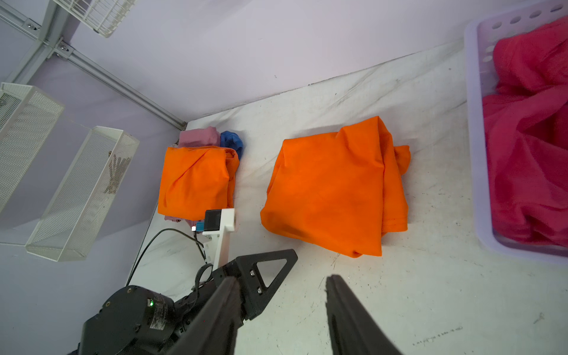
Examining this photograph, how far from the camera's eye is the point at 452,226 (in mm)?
248

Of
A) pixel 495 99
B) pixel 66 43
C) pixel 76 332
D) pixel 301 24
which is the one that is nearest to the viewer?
pixel 495 99

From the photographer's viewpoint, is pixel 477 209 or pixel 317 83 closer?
pixel 477 209

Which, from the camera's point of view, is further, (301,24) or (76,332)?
(76,332)

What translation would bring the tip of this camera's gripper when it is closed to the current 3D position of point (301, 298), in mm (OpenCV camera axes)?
(33, 133, 219)

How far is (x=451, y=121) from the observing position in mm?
288

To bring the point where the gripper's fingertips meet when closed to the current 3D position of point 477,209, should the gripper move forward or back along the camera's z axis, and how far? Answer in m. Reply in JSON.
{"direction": "forward", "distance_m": 0.083}

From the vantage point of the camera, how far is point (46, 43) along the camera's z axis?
51.9 centimetres

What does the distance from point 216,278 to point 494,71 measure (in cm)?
43.4

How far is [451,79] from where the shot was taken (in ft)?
1.010

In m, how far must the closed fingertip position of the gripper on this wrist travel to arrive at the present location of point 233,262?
0.176

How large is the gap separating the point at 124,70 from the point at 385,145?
735mm

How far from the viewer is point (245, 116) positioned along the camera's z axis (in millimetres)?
574

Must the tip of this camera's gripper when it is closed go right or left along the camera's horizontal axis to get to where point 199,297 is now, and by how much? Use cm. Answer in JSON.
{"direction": "left", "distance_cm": 10.2}

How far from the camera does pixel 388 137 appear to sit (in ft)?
0.970

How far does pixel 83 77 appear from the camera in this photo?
594 millimetres

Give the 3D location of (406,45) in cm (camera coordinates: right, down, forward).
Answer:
(21.9, -20.7, 34.6)

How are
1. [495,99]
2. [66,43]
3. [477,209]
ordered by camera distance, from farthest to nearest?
[66,43] > [495,99] > [477,209]

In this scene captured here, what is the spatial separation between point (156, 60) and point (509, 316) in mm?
767

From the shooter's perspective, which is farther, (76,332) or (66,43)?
(76,332)

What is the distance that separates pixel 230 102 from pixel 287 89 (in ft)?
0.676

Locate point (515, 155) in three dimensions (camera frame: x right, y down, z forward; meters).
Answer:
(0.218, -0.015, 0.185)

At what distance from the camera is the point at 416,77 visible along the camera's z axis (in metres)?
0.340

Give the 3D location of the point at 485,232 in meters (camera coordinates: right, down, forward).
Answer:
(0.175, 0.048, 0.170)

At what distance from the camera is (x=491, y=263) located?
219 mm

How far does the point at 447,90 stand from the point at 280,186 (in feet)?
0.974

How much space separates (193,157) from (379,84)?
426 millimetres
